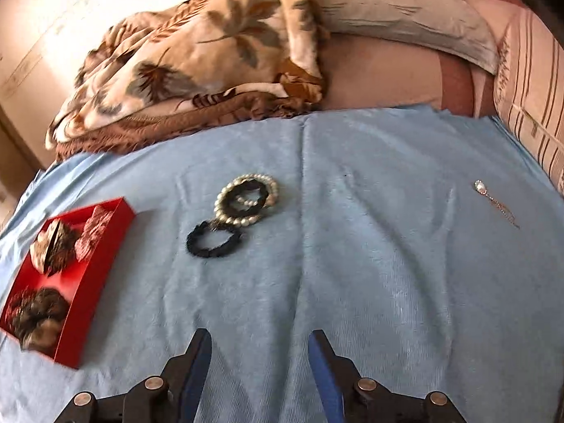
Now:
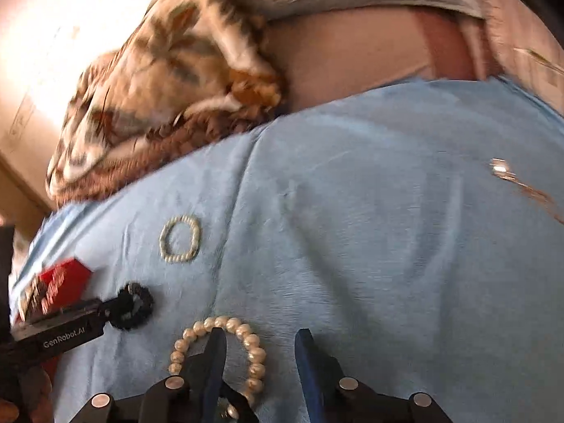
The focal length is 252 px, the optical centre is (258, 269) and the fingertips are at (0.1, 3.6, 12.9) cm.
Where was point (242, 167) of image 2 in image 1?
[300, 147]
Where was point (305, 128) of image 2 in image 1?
[346, 127]
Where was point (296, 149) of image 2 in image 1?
[344, 143]
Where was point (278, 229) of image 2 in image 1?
[347, 197]
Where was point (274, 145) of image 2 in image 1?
[324, 135]
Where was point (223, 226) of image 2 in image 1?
[297, 190]
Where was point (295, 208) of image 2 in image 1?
[354, 186]
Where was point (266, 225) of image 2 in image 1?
[334, 193]
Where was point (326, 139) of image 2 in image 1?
[365, 141]
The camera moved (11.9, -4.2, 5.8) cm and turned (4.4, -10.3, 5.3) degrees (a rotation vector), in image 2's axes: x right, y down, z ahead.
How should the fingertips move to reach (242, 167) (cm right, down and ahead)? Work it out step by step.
Same point in image 1: (300, 147)
Lens distortion: noticeable, but triangulation still works here
Without the rotation = (300, 147) rotated by (-4.4, 10.3, -5.3) degrees = (335, 160)
Disparity in x = 335 - 242 = 93 px
Pixels from centre = 335 - 258 = 77 px
Depth = (focal length * move right - pixels from centre * move ahead) / disparity = (252 * 11.9 - 77 * 5.8) / 93 = (2998.8 - 446.6) / 93 = 2552.2 / 93 = 27.4 cm
Right of the camera ~ -1.9 cm
Down from the camera ~ -11.8 cm
Offset = (right, down, depth) - fingertips = (-1.9, -11.8, 27.4) - (0.1, 3.6, 12.9) = (-2.0, -15.4, 14.5) cm
Would closing now pinch that exact spot? no
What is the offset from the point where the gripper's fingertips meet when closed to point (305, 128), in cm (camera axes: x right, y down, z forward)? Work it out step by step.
Same point in image 1: (346, 127)
Lens distortion: too large to triangulate
Estimated depth ~ 26.4 cm
Right of the camera ~ 5.6 cm
Down from the camera ~ -16.9 cm
Offset = (right, down, depth) - fingertips = (5.6, -16.9, 26.4) - (0.1, 3.6, 12.9) = (5.5, -20.5, 13.5) cm
Would closing now pinch that exact spot? no
